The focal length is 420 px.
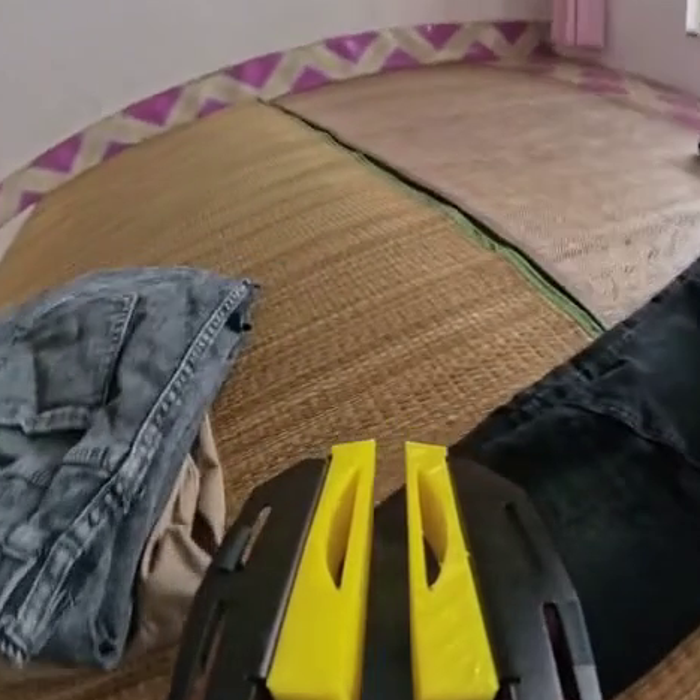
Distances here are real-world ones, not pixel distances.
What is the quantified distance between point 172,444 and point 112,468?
0.11 meters

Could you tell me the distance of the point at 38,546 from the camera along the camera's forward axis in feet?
0.89

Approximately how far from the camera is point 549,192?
91.3cm

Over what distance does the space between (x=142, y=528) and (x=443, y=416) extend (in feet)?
1.19

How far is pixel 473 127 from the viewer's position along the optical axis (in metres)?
1.36

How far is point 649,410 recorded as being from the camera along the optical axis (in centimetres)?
41.6

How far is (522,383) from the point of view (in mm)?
508

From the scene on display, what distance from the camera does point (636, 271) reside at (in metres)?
0.65

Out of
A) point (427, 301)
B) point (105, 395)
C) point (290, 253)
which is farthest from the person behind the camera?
point (290, 253)

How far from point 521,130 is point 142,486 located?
1483mm

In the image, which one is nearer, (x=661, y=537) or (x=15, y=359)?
(x=661, y=537)

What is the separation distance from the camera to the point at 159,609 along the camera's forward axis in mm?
335

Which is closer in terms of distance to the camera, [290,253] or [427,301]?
[427,301]

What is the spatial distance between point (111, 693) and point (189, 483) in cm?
27.3

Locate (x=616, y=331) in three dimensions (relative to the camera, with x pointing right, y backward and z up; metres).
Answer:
(0.382, -0.539, 0.043)

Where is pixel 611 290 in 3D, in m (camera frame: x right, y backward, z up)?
(0.427, -0.623, 0.117)

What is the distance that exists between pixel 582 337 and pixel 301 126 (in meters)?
1.52

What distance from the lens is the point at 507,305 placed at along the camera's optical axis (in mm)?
617

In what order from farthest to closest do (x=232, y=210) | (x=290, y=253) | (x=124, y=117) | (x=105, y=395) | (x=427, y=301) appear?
(x=124, y=117) > (x=232, y=210) > (x=290, y=253) > (x=427, y=301) > (x=105, y=395)

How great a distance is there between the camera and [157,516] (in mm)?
400

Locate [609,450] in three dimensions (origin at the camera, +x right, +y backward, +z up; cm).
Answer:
(28.7, -40.0, -10.1)

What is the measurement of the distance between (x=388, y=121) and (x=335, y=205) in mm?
791
